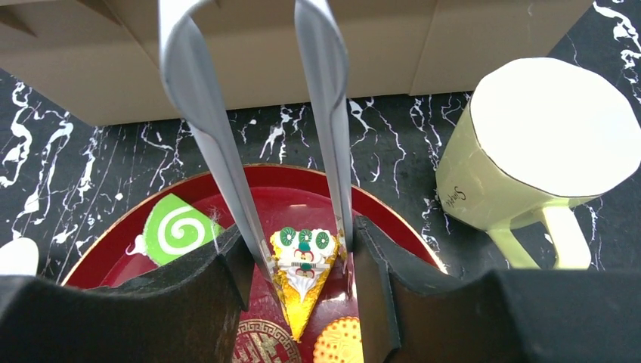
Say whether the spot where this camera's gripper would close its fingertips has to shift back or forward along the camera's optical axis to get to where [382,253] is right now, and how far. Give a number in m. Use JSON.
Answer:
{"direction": "back", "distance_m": 0.053}

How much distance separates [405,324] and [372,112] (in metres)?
0.263

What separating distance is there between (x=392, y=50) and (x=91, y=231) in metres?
0.289

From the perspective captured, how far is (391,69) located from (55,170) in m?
0.317

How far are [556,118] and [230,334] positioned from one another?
189 millimetres

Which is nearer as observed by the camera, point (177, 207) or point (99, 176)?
point (177, 207)

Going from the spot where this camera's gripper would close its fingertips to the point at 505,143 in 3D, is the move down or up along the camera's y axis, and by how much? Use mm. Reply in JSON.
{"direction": "up", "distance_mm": 39}

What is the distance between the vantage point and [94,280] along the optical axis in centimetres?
25.1

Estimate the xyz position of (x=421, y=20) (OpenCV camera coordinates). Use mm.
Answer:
(67, -109, 217)

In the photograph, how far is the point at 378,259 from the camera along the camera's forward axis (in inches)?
3.66

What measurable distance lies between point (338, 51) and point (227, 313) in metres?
0.079

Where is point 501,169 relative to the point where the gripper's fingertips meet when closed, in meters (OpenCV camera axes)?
(0.096, -0.025, 0.010)

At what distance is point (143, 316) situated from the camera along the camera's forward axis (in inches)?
2.02

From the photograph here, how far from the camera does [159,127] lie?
0.313 metres

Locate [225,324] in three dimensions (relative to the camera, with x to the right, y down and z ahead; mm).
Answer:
(-28, 41, 96)

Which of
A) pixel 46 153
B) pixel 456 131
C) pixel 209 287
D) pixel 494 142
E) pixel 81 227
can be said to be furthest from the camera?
pixel 46 153

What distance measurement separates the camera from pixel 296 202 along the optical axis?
0.894 ft

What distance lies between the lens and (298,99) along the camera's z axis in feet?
0.975

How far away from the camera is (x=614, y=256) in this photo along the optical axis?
24.7 cm

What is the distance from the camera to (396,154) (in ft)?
0.949

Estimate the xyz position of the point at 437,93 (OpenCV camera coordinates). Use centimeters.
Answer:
(10.6, -8.3, 29.8)

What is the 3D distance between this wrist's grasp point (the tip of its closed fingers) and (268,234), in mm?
121

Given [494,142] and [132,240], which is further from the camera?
[132,240]

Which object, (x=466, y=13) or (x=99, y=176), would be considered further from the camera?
(x=99, y=176)

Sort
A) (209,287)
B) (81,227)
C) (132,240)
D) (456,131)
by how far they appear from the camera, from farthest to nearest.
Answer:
1. (81,227)
2. (132,240)
3. (456,131)
4. (209,287)

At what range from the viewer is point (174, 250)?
0.228 metres

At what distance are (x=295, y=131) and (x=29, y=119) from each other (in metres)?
0.271
